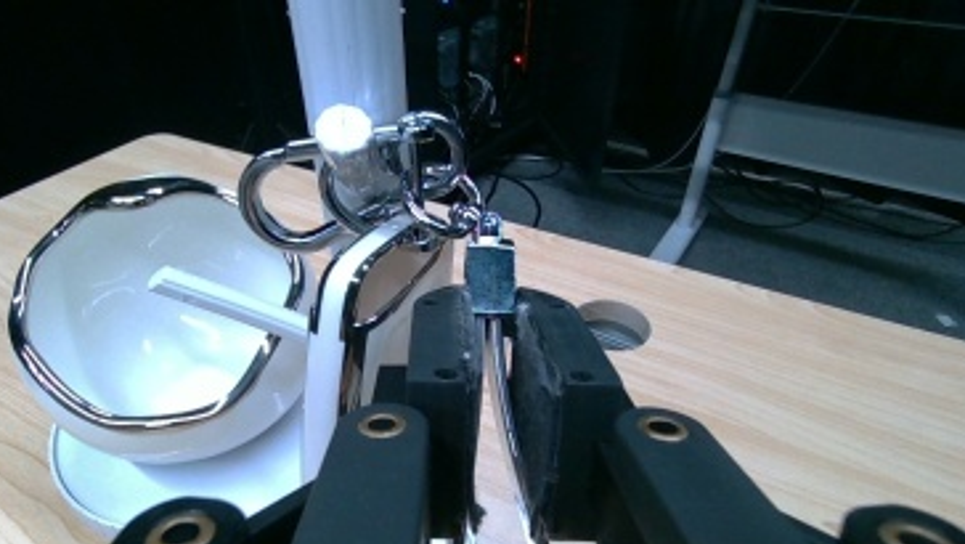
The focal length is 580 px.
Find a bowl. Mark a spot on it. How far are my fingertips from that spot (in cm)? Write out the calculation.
Where the fingertips would meet: at (487, 351), depth ≈ 11.2 cm
Bowl: at (155, 378), depth ≈ 30.3 cm
Forward = object depth - fingertip depth = 30.3 - 11.2 = 19.1 cm
Right of the fingertips ≈ -16.0 cm
Down from the fingertips ≈ 2.5 cm
Total distance = √(forward² + right² + down²) = √(19.1² + (-16.0)² + 2.5²) = 25.0 cm
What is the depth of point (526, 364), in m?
0.09
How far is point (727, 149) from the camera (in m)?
1.50
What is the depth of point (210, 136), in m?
1.40
